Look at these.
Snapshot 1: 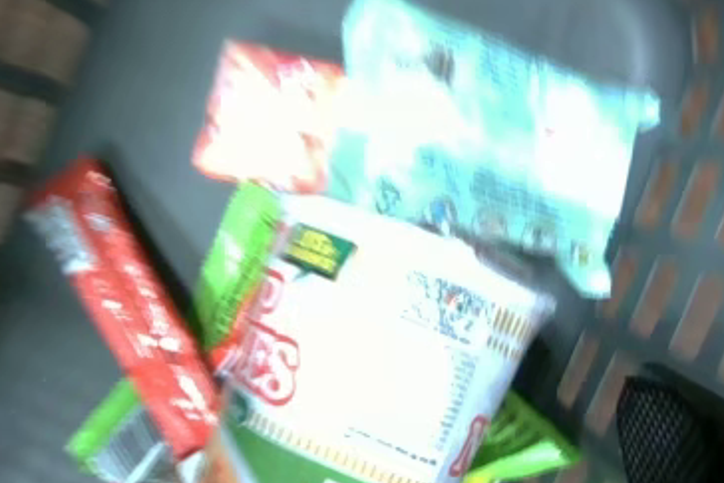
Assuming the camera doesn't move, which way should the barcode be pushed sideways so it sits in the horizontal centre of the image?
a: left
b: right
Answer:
b
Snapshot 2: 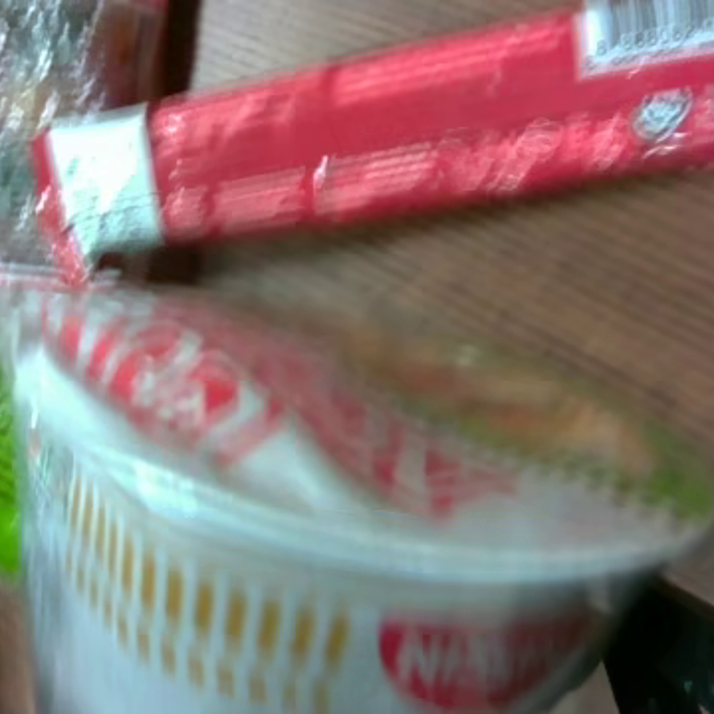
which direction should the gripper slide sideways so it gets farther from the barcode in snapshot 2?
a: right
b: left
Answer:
b
